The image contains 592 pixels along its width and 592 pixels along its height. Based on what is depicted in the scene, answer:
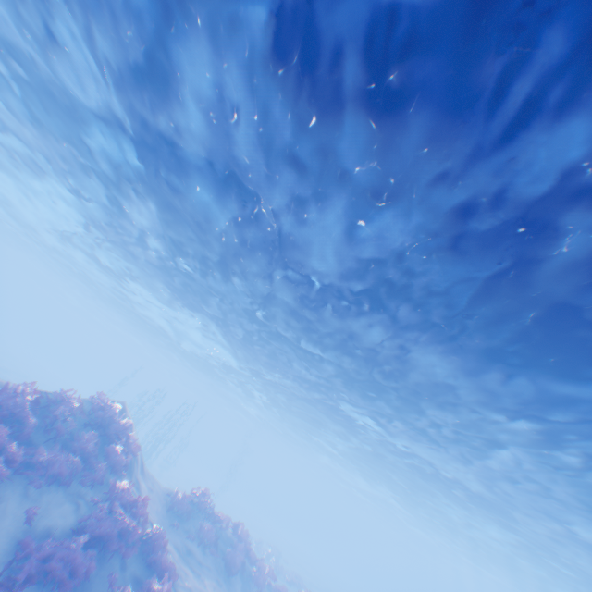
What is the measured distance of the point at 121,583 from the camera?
9477 mm

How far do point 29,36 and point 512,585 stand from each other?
73.7 m

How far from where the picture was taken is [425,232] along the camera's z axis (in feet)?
27.2

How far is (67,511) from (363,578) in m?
101

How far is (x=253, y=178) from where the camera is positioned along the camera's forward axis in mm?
10227

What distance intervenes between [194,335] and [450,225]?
28604mm

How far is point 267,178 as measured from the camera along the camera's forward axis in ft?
32.4

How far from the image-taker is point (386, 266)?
32.9 feet

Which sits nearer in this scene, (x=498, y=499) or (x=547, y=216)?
(x=547, y=216)

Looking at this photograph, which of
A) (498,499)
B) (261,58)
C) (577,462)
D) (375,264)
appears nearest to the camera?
(261,58)

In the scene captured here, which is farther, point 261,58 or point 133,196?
point 133,196

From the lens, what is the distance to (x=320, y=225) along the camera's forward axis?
1020cm

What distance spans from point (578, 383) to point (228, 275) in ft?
50.0

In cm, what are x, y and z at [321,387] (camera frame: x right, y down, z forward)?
(194, 694, 2255)

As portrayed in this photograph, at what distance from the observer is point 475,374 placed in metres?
11.8

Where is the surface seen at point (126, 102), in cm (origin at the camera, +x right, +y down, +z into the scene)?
(-615, -702, 1072)

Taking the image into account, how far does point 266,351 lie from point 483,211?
724 inches

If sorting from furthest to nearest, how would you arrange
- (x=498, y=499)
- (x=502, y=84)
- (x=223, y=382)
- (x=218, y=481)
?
(x=218, y=481) → (x=223, y=382) → (x=498, y=499) → (x=502, y=84)

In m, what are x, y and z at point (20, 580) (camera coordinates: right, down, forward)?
(-7.42, 7.66, 7.98)

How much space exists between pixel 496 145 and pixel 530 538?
31498 mm

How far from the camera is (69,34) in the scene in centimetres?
976

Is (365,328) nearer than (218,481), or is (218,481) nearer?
(365,328)

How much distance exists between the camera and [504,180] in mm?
6406
